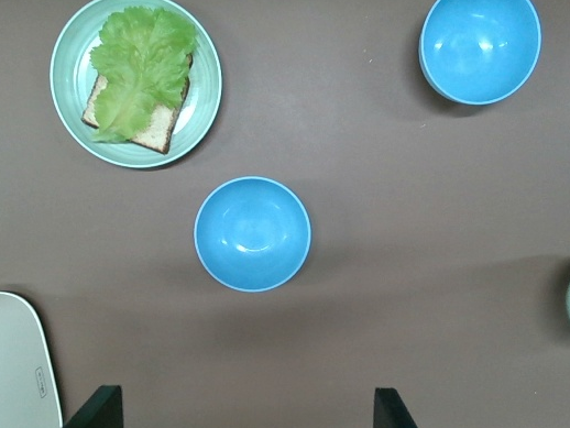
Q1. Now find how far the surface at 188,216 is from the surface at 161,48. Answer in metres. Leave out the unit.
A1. 0.198

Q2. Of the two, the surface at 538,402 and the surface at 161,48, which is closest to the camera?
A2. surface at 161,48

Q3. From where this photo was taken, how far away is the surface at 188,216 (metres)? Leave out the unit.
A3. 0.539

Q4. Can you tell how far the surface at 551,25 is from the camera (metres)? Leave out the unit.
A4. 0.532

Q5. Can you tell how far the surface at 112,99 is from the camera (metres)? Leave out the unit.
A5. 0.488

